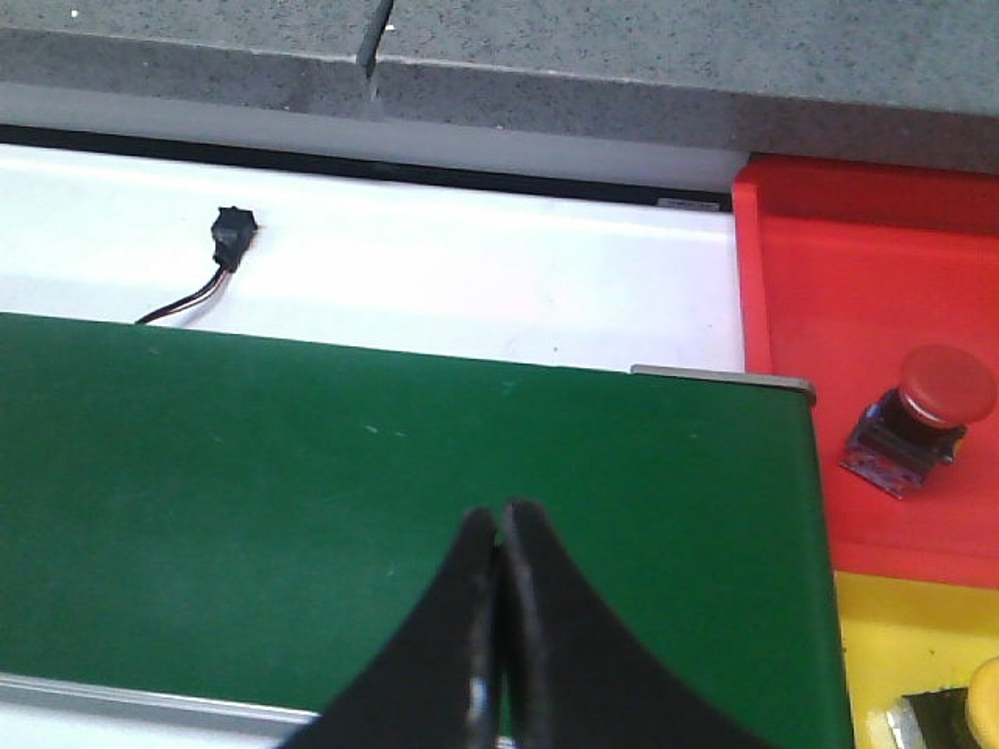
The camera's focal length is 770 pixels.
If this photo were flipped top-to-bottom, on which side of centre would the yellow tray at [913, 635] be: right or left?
right

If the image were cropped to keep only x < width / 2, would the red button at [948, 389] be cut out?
yes

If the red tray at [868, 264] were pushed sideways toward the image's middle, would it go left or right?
left

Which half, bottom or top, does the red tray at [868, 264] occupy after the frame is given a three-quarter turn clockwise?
top

